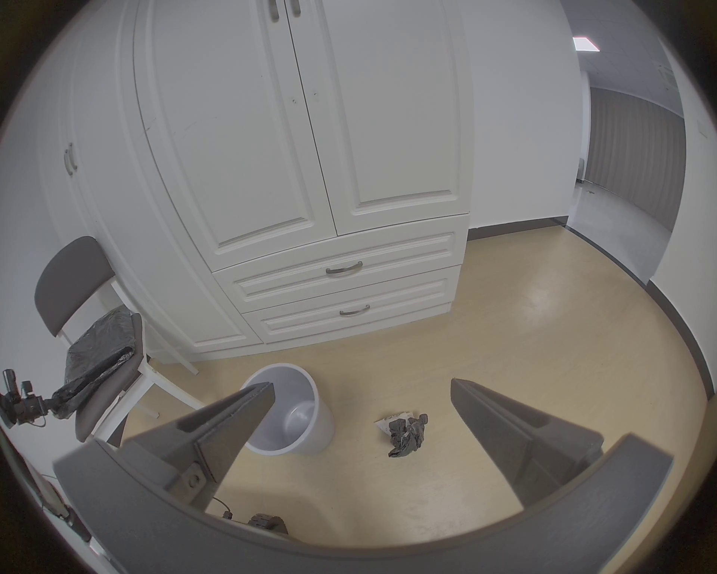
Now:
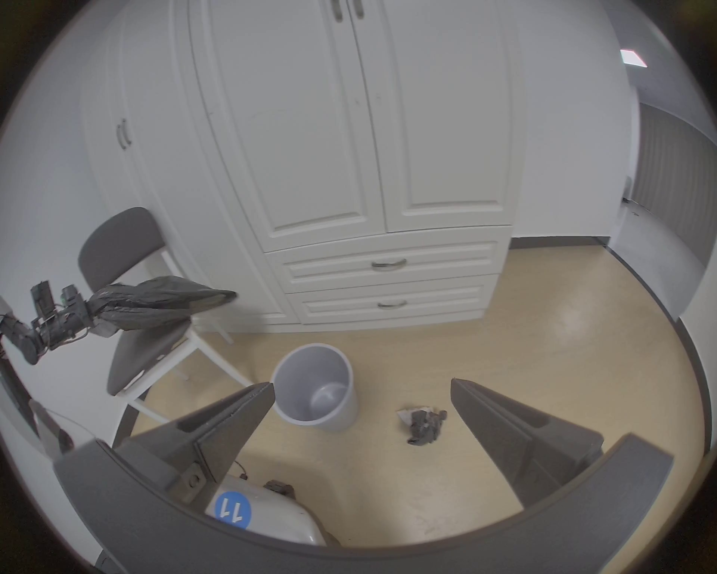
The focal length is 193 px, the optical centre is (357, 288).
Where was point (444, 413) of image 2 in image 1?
[424, 416]
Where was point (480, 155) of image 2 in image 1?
[427, 145]
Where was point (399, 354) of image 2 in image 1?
[369, 361]
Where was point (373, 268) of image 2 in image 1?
[328, 275]
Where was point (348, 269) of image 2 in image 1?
[302, 279]
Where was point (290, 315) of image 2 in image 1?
[250, 335]
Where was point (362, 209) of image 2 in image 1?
[308, 213]
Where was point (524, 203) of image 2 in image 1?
[478, 194]
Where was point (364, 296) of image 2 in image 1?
[324, 306]
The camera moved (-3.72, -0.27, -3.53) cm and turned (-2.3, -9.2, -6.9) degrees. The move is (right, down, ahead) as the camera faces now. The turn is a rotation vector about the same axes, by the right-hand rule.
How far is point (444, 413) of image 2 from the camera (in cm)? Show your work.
In image 1: (424, 416)
Lens distortion: too large to triangulate
Depth ~ 46.9 cm
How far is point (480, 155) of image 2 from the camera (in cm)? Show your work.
In image 1: (427, 145)
Lens distortion: too large to triangulate
Depth ~ 36.5 cm
